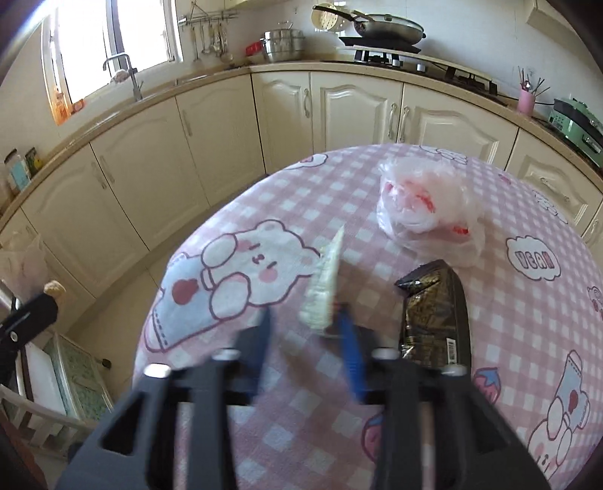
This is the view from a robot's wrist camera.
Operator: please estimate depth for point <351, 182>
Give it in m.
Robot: 0.220 meters or so.
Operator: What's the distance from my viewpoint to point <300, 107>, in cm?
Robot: It's about 91.1 centimeters away.
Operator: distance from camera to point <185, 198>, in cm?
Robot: 107.0 centimeters from the camera.
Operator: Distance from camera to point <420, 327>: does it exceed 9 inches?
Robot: No
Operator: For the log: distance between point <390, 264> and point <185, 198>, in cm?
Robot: Around 117.4 centimeters, point to point.
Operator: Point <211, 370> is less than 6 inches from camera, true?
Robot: Yes
